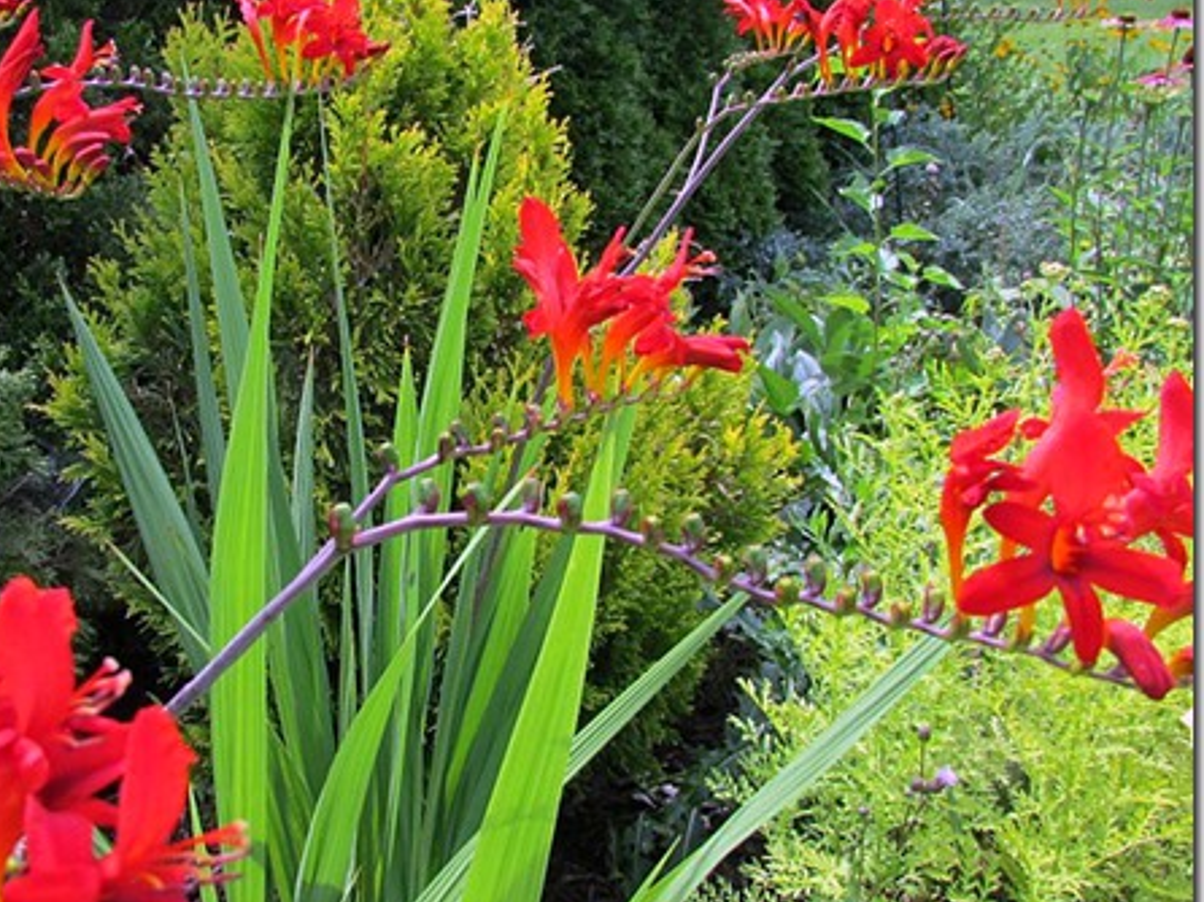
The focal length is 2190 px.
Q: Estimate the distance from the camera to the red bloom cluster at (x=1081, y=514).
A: It's about 22.5 in away.
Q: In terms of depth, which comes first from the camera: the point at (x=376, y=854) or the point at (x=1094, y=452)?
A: The point at (x=1094, y=452) is closest.
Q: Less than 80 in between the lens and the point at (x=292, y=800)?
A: yep
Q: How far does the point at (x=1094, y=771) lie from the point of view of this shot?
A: Maybe 33.8 in.
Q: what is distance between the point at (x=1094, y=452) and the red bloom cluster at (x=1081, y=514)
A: I'd say 0.7 in.
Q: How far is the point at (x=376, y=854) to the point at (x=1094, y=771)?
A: About 11.3 in.
